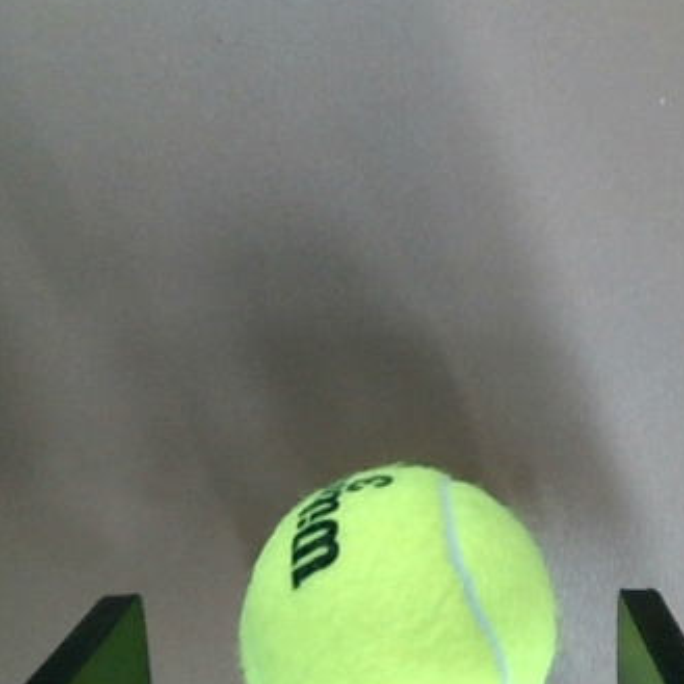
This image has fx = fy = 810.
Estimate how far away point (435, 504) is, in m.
0.162
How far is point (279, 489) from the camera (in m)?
0.206
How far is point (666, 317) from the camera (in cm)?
20.9
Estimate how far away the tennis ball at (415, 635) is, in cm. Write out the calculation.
Physical size: about 6.1 cm
Edge pixels: (250, 586), (545, 674)
Size in the image = sqrt((545 - 250)^2 + (674 - 586)^2) = 308 px
Distance = focal length * physical size / size in the image = 810 * 6.1 / 308 = 16.0 cm
